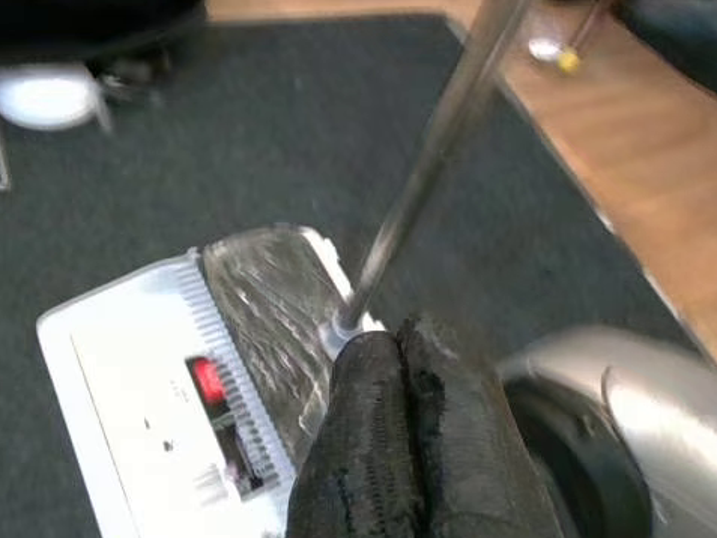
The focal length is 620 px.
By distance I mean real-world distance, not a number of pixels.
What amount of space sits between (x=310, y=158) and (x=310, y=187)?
4.2 centimetres

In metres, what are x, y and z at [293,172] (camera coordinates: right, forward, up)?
(-0.068, 0.644, 0.103)

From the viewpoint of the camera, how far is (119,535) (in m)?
0.417

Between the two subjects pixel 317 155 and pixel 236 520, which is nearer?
pixel 236 520

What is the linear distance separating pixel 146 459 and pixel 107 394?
0.059 meters

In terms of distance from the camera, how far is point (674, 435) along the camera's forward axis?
22.4 centimetres

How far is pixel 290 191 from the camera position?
0.628 metres

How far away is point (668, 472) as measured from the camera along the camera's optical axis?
22.3 cm

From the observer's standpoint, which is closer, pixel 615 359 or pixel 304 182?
pixel 615 359

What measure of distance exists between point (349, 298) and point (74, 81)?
370mm

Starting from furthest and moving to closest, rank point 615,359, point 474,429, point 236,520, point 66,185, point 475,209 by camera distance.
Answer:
point 475,209 > point 66,185 > point 236,520 > point 615,359 > point 474,429

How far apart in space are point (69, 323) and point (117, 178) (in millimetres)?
161

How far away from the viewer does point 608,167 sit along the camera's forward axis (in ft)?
2.659

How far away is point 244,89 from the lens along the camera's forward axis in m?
0.698

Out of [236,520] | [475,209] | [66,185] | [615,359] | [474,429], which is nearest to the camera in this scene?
[474,429]

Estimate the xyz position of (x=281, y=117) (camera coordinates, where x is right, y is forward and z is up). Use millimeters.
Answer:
(-86, 685, 172)

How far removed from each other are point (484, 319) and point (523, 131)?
31.6 centimetres

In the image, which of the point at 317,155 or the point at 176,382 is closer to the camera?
the point at 176,382

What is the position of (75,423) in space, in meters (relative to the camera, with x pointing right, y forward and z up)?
(-0.205, 0.451, -0.112)

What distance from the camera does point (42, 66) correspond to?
57.0cm

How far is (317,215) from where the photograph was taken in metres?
0.619

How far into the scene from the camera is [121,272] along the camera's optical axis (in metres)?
0.529

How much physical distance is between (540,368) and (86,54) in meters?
0.517
